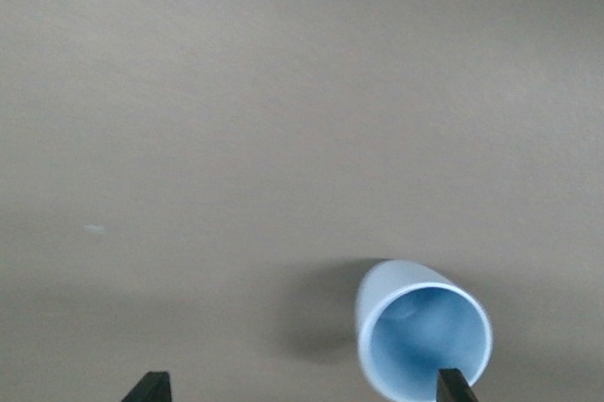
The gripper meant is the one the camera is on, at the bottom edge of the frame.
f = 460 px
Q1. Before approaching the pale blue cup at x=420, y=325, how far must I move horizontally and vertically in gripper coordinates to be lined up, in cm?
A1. right 7.5 centimetres / down 2.7 centimetres

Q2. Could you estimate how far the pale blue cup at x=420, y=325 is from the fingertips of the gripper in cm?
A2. roughly 19.5 centimetres

